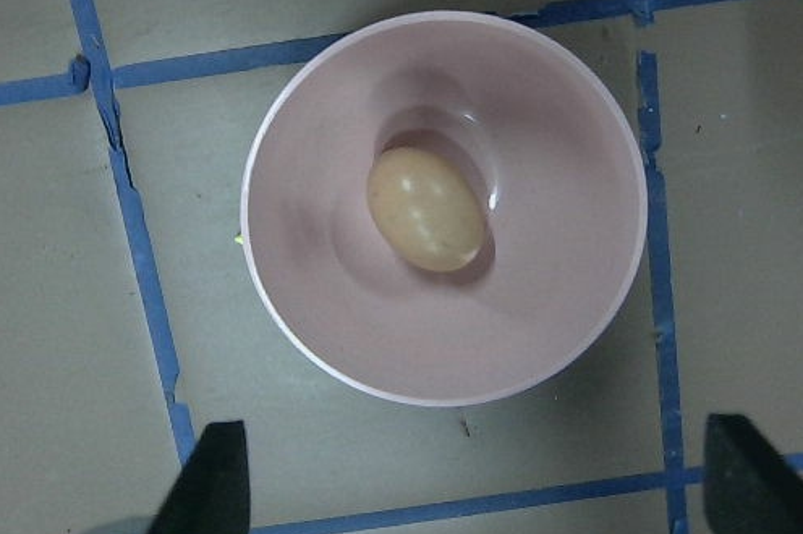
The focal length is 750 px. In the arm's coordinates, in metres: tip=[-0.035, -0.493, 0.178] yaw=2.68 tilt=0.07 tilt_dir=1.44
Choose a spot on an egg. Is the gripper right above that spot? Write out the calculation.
Egg: at (424, 207)
Spot straight below the gripper: (436, 243)
Gap right in the picture ≈ -0.005 m
Gap up in the picture ≈ 0.014 m
Picture right, in the arm's axes = (cos(yaw), sin(yaw)) = (cos(2.68), sin(2.68)) = (-0.895, 0.445)
Picture up, in the arm's axes = (-sin(yaw), cos(yaw)) = (-0.445, -0.895)
Move = gap right · picture right + gap up · picture up = -0.005 · (-0.895, 0.445) + 0.014 · (-0.445, -0.895) = (-0.002, -0.015) m
New position = tip + move = (-0.035, -0.493) + (-0.002, -0.015) = (-0.037, -0.508) m
Distance to move = √((-0.002)² + (-0.015)²) = 0.015 m
Lined up (within 0.02 m)? 0.015 < 0.02, so yes
